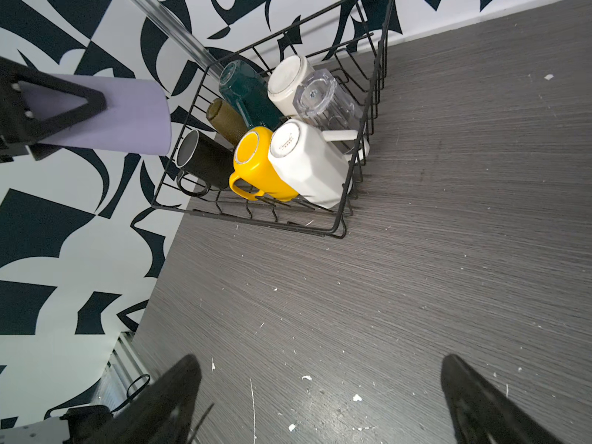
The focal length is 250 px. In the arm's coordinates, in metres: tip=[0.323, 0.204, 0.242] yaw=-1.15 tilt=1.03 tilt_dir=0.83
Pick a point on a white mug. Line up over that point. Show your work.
White mug: at (294, 68)
Going straight down, the gripper lands at: (442, 356)
Gap right in the image: about -0.119 m
Gap up in the image: about 0.366 m
Image right, in the arm's axes = (cos(yaw), sin(yaw)) = (cos(-1.15), sin(-1.15)) = (0.408, -0.913)
Image up, in the arm's axes = (-sin(yaw), cos(yaw)) = (0.913, 0.408)
Move = gap right * image right + gap up * image up = -0.119 * (0.408, -0.913) + 0.366 * (0.913, 0.408) = (0.286, 0.258) m
New position = tip + move = (0.323, 0.204) + (0.286, 0.258) = (0.609, 0.462) m
Distance to move = sqrt(0.286^2 + 0.258^2) = 0.385 m
Lined up before moving (within 0.02 m)? 0.385 >= 0.02, so no
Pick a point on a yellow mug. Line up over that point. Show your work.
Yellow mug: at (254, 170)
Going straight down, the gripper lands at: (442, 356)
Gap right in the image: about -0.181 m
Gap up in the image: about 0.216 m
Image right, in the arm's axes = (cos(yaw), sin(yaw)) = (cos(-1.15), sin(-1.15)) = (0.408, -0.913)
Image up, in the arm's axes = (-sin(yaw), cos(yaw)) = (0.913, 0.408)
Move = gap right * image right + gap up * image up = -0.181 * (0.408, -0.913) + 0.216 * (0.913, 0.408) = (0.123, 0.253) m
New position = tip + move = (0.323, 0.204) + (0.123, 0.253) = (0.446, 0.457) m
Distance to move = sqrt(0.123^2 + 0.253^2) = 0.281 m
Lined up before moving (within 0.02 m)? 0.281 >= 0.02, so no
